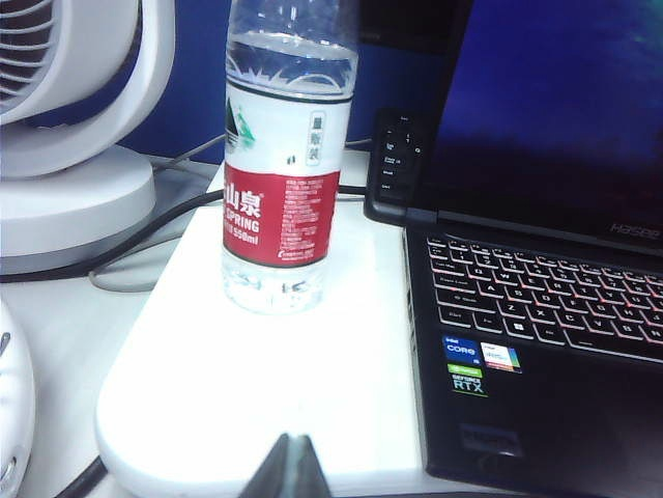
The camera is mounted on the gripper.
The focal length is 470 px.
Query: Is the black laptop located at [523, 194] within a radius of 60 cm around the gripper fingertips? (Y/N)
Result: Y.
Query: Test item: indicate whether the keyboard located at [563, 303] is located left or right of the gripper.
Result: Right.
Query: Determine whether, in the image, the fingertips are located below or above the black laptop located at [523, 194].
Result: Below.
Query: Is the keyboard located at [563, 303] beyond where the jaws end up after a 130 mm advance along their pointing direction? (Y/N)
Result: Y.
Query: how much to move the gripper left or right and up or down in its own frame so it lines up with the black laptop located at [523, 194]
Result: 14.9 cm to the right, then 6.1 cm down.
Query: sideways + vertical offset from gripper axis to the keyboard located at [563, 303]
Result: 15.1 cm to the right, then 9.8 cm down.
